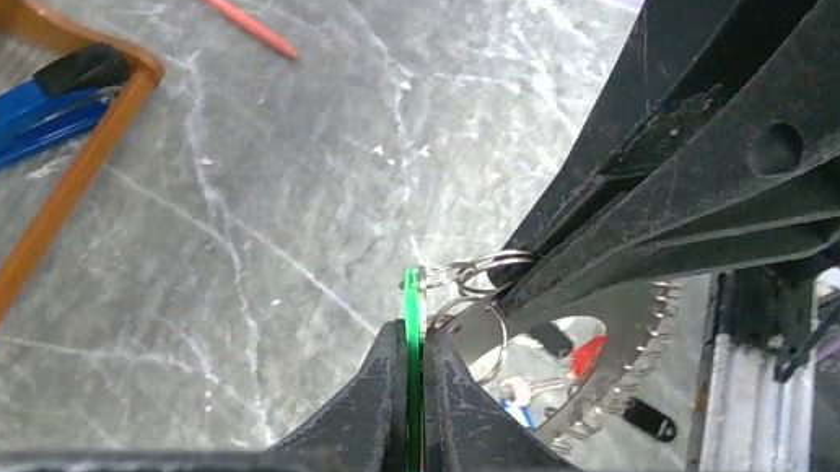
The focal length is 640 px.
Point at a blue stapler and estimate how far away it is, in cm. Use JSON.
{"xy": [70, 93], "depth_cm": 49.7}
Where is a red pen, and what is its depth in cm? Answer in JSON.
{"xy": [228, 10], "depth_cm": 60.3}
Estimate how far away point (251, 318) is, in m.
0.495
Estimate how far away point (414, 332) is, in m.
0.131
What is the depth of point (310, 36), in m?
0.610
